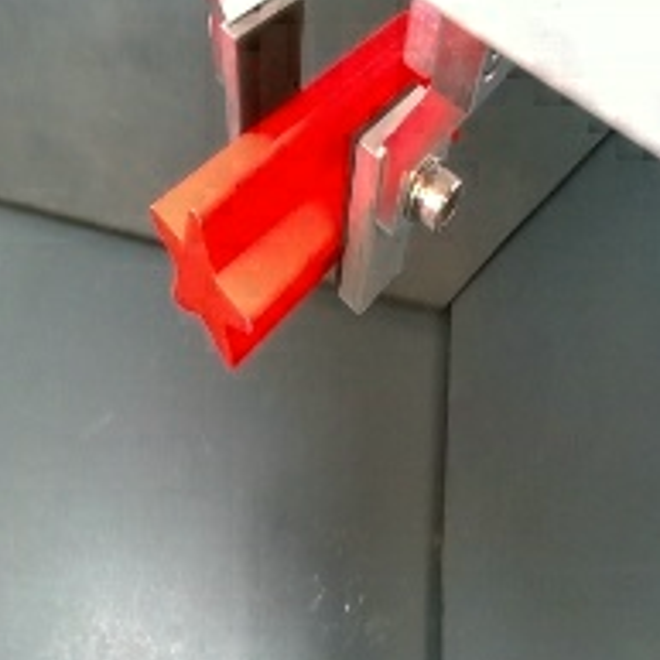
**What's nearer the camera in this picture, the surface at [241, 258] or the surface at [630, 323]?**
Closer: the surface at [241, 258]

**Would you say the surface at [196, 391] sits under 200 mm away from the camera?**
No

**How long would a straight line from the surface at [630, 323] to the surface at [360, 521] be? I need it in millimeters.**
Around 135 mm.

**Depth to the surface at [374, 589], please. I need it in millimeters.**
Estimated at 248 mm.

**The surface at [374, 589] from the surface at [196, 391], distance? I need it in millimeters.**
~116 mm

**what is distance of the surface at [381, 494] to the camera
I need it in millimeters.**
That's 268 mm.

